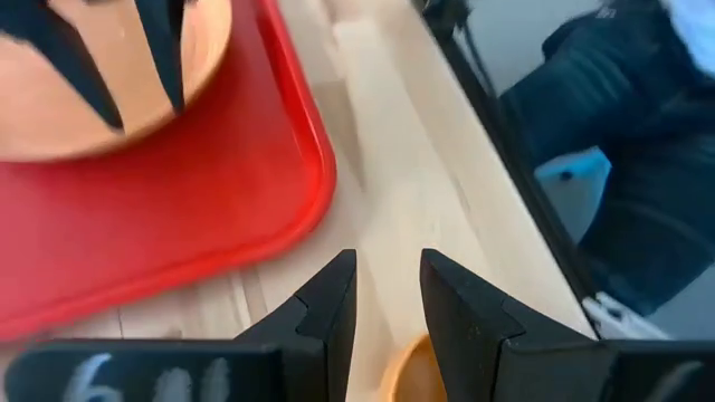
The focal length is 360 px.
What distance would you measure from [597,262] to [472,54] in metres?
0.202

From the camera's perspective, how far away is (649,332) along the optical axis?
219 millimetres

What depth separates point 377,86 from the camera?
31.4 centimetres

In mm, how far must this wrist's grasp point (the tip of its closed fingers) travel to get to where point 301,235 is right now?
138

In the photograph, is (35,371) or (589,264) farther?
(589,264)

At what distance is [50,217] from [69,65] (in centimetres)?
13.2

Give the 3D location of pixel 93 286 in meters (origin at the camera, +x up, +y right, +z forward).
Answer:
(-0.053, -0.173, 0.232)

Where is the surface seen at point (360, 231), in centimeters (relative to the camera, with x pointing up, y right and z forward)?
(-2.0, 0.0, 26.2)

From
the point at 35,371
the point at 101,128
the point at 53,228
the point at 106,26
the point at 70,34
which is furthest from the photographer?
the point at 106,26

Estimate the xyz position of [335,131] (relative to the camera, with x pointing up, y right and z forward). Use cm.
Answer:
(5.9, -2.0, 29.4)

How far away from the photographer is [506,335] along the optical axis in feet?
0.195

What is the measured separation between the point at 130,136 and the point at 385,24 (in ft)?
0.795

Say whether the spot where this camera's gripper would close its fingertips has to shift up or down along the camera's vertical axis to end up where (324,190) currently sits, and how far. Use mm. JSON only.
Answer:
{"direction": "up", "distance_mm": 29}

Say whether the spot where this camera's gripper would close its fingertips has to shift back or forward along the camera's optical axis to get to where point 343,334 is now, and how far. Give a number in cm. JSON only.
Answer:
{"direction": "back", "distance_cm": 3.7}

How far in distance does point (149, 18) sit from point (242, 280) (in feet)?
0.527

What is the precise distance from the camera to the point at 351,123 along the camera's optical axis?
0.297m

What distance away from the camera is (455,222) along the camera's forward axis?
0.885 feet

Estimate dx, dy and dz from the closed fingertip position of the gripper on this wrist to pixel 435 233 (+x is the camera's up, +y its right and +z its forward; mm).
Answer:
(-2, 45, 156)

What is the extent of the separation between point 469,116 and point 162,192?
0.250m

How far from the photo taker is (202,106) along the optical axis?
0.292 meters

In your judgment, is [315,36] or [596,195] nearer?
[596,195]

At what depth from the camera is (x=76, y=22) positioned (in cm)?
31.0

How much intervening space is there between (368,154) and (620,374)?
258 millimetres

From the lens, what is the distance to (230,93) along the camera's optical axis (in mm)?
300

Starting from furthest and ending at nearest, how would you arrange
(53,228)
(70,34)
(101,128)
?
(101,128)
(53,228)
(70,34)

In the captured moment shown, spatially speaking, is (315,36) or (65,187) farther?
(315,36)

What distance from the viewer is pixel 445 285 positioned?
8.2 centimetres
